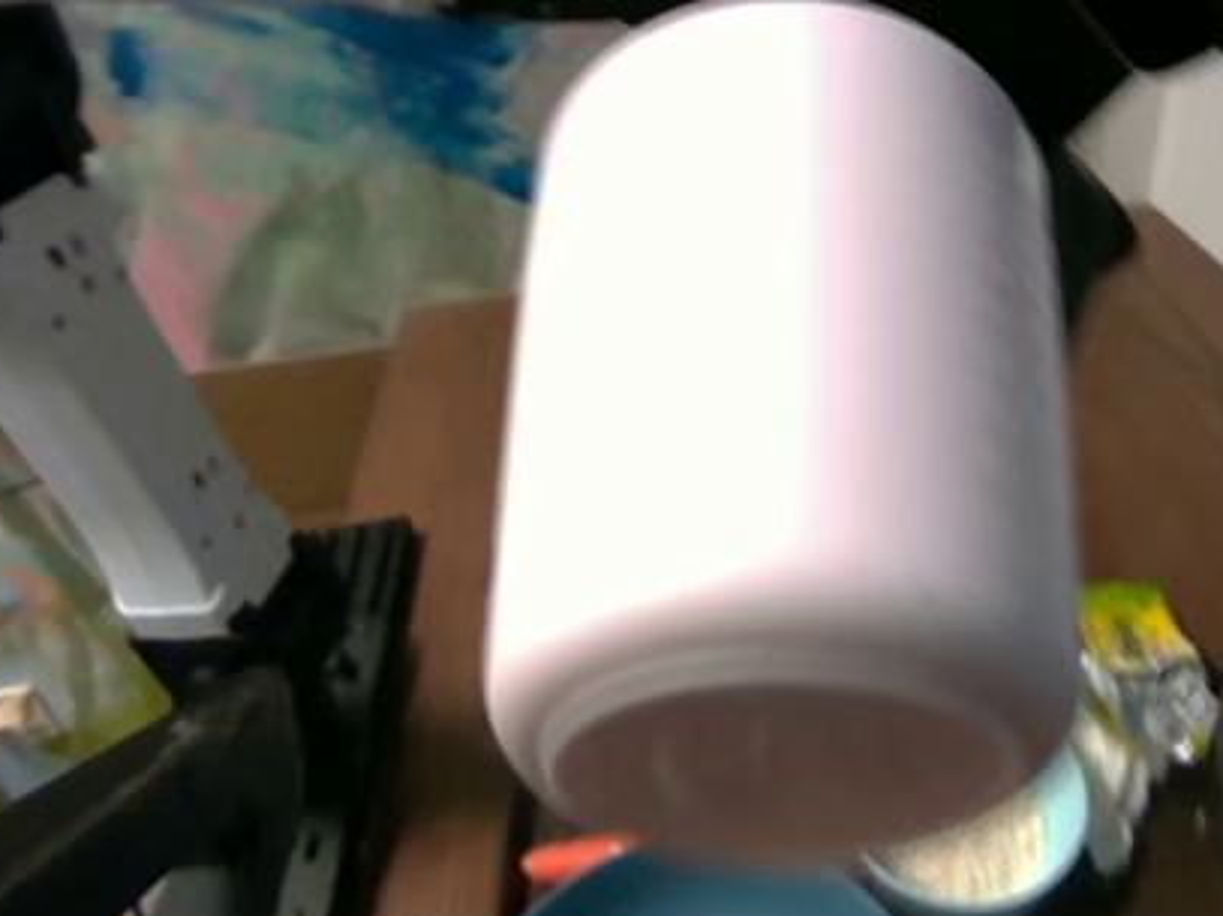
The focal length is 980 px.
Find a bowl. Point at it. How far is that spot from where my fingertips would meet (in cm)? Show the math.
Where the fingertips would meet: at (760, 749), depth ≈ 9.5 cm
Bowl: at (743, 893), depth ≈ 44.1 cm
Forward = object depth - fingertip depth = 44.1 - 9.5 = 34.6 cm
Right of the fingertips ≈ -0.8 cm
Down from the fingertips ≈ 19.3 cm
Distance = √(forward² + right² + down²) = √(34.6² + (-0.8)² + 19.3²) = 39.6 cm
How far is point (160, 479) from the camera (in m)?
0.398
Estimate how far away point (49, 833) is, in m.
0.062
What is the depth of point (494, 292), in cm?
101.8
